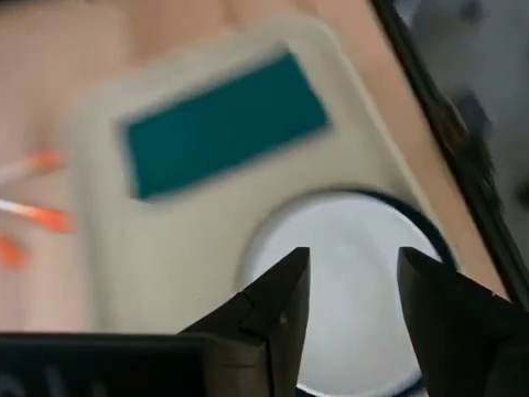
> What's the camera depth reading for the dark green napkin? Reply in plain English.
It's about 42.4 cm away.
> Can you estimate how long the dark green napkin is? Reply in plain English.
23.4 cm, roughly.
